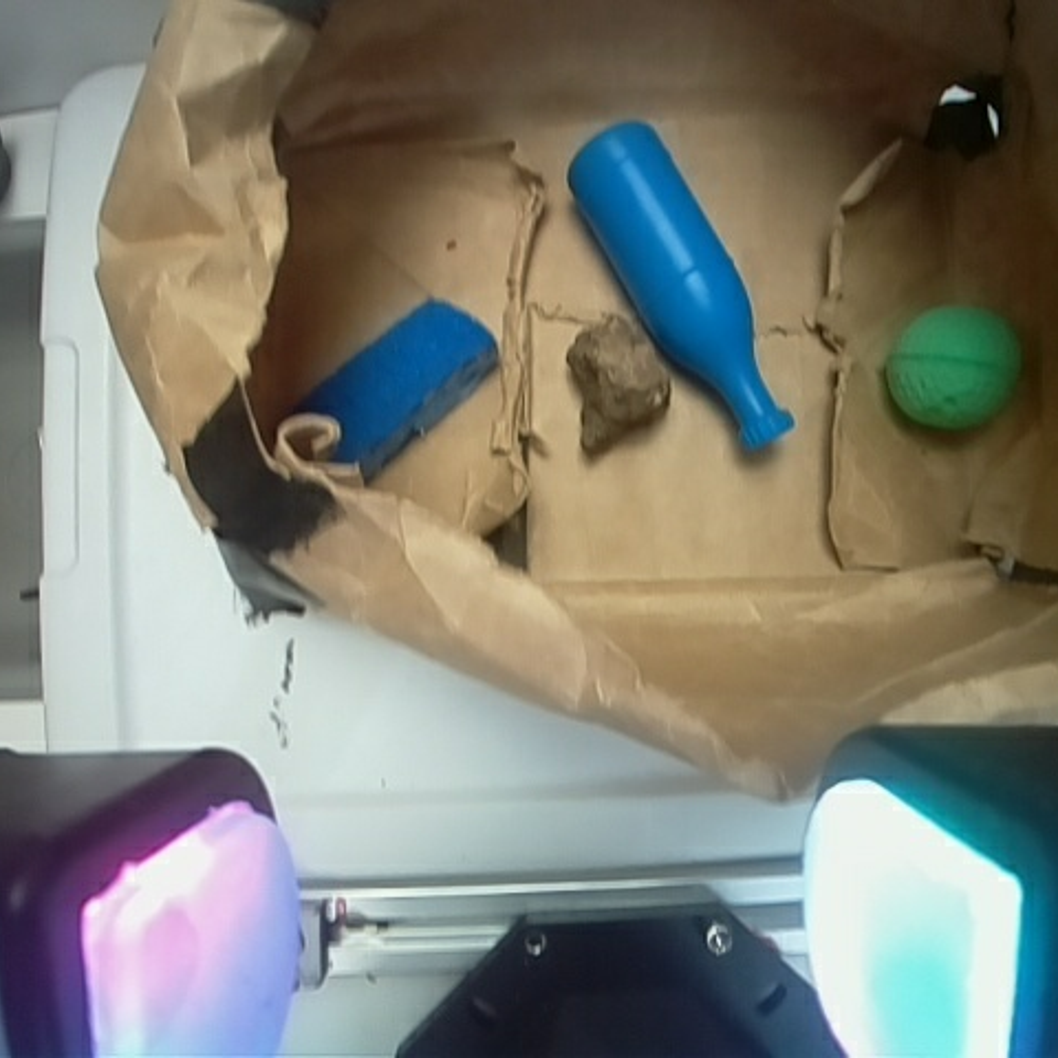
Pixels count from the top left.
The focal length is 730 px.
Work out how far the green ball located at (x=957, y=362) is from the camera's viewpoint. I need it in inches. about 8 in
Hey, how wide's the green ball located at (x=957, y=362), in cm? about 4 cm
